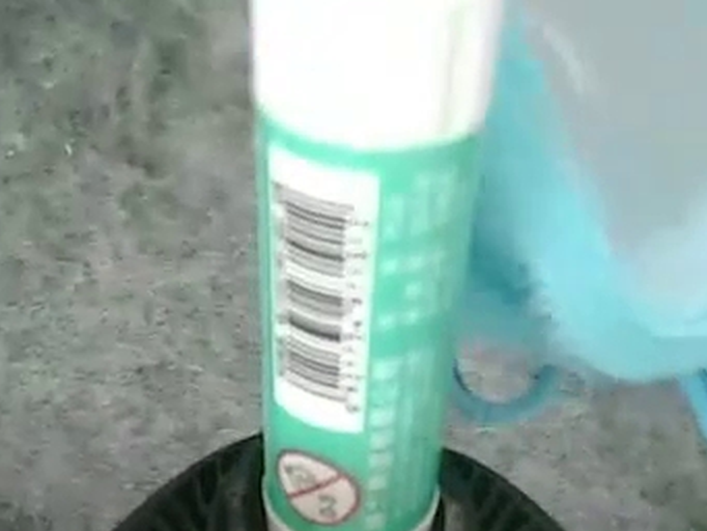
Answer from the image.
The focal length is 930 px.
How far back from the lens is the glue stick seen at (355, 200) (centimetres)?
8.6 cm
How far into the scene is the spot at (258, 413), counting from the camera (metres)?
0.229 m
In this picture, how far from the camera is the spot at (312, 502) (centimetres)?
11.1 cm
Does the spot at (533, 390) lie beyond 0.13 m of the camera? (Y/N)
Y
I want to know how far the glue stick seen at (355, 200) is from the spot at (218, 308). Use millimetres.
137 mm
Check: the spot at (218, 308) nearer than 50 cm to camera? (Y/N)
Y
